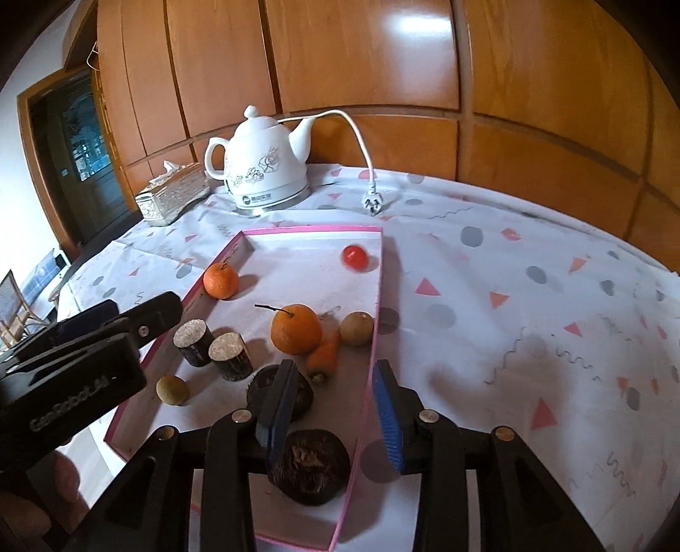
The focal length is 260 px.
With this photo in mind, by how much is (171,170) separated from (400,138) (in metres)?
0.520

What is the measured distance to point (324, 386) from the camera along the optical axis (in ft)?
0.597

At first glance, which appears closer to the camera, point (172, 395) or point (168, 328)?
point (168, 328)

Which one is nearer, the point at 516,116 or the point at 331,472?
the point at 331,472

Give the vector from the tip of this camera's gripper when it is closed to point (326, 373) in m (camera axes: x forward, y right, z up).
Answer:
(0.053, -0.007, -0.019)

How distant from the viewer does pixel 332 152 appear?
47.4 centimetres

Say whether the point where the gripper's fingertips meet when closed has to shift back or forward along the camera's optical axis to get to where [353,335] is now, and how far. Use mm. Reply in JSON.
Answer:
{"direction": "forward", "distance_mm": 66}

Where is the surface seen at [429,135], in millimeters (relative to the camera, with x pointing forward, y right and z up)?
(369, 165, 279)

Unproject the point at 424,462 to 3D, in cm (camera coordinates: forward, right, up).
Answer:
(6.4, 2.7, -5.0)

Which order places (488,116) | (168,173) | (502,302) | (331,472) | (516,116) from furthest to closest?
(168,173)
(488,116)
(516,116)
(502,302)
(331,472)

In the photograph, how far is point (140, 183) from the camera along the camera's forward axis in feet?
2.996

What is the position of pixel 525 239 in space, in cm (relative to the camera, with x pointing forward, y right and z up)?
(26.4, 24.5, 7.4)

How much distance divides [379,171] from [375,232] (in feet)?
0.697

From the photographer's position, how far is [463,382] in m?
0.173

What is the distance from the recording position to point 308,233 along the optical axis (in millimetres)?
305

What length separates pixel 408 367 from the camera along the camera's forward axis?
18.8cm

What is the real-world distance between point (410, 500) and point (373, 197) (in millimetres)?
368

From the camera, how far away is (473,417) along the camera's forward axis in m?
0.152

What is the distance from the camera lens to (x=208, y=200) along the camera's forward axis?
1.809 ft

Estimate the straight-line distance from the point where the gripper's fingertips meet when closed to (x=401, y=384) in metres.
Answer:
0.074

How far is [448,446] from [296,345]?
14.1 cm

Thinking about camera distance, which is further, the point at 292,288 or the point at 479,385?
the point at 292,288

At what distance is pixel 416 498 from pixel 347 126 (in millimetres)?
543

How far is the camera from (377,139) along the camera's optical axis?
0.418 m

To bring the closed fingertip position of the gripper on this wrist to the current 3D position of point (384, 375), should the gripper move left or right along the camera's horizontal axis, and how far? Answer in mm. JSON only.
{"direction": "right", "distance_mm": 20}

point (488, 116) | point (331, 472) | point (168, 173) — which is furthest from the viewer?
point (168, 173)

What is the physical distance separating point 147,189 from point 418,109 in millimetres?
596
